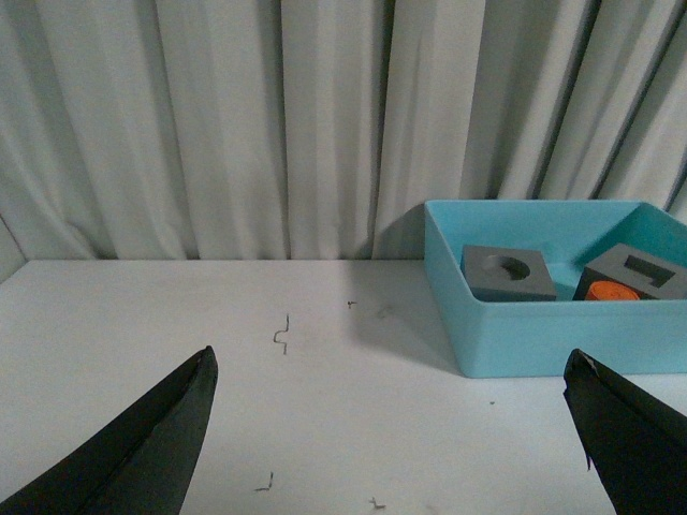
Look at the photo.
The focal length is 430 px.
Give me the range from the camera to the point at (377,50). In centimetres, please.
Estimated at 48 cm.
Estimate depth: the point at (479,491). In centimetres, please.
The camera is 34 cm from the point at (479,491).
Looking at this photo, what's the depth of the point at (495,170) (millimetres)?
Close to 575 mm.
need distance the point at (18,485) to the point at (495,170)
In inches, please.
About 24 in, straight-line.
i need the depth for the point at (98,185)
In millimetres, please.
Around 544 mm.
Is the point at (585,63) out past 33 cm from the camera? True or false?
True
